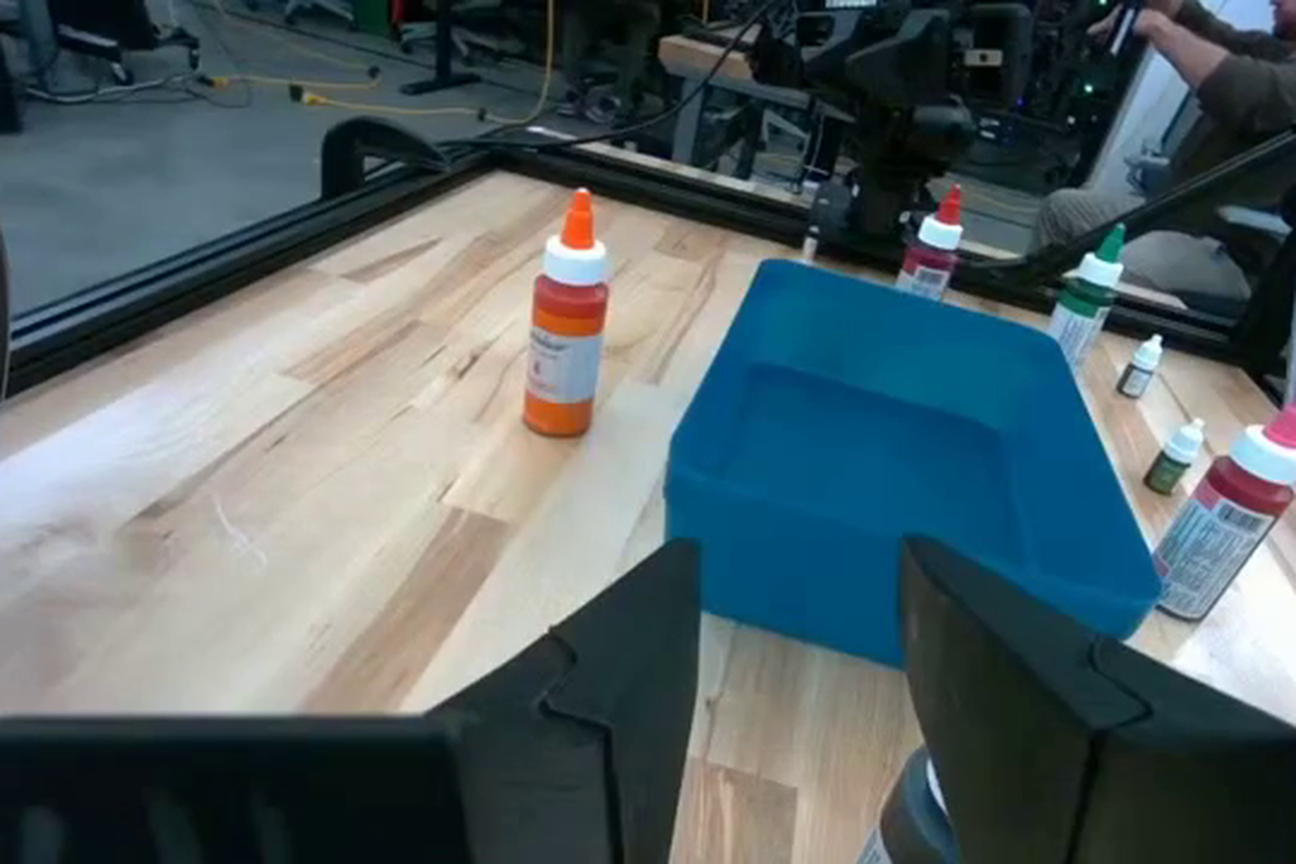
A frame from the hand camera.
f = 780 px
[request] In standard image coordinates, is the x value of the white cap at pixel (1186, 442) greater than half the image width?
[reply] yes
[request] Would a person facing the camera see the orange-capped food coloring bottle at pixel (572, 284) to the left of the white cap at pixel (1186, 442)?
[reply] no
